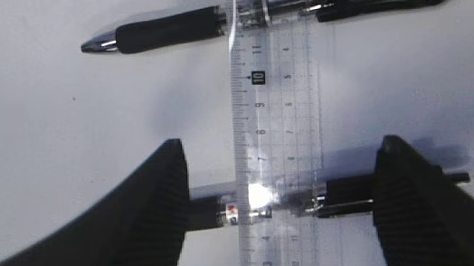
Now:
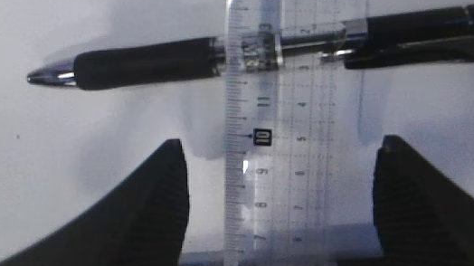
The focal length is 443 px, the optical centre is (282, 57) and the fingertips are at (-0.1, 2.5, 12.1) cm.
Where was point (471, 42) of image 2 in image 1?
out of view
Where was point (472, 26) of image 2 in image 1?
out of view
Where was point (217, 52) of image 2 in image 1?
[220, 16]
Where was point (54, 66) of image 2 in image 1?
[99, 37]
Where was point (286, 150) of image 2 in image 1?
[276, 87]
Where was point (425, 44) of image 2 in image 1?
out of view
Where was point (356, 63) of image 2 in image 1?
[325, 16]
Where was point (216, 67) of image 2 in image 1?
[220, 28]
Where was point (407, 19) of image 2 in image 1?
out of view
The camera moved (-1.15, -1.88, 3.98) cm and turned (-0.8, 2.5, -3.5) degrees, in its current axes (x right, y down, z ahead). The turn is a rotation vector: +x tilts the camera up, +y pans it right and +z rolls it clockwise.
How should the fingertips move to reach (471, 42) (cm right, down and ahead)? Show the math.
Same point in image 1: out of view, so can't triangulate
Estimated depth ≈ 11.7 cm
Right of the camera = (x − centre x) × depth / focal length = (471 − 282) × 11.7 / 443 = 5.0 cm
Down from the camera = (y − centre y) × depth / focal length = (42 − 57) × 11.7 / 443 = -0.4 cm
From the fingertips = (right, down, depth) − fingertips = (5.0, -0.4, 11.7) − (-0.1, 2.5, 12.1) = (5.1, -2.9, -0.4) cm
Between the fingers? no
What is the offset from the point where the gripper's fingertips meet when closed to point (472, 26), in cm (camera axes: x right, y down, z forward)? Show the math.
Same point in image 1: out of view, so can't triangulate
Estimated depth ≈ 11.6 cm
Right of the camera = (x − centre x) × depth / focal length = (472 − 282) × 11.6 / 443 = 5.0 cm
Down from the camera = (y − centre y) × depth / focal length = (26 − 57) × 11.6 / 443 = -0.8 cm
From the fingertips = (right, down, depth) − fingertips = (5.0, -0.8, 11.6) − (-0.1, 2.5, 12.1) = (5.1, -3.3, -0.5) cm
Between the fingers? no
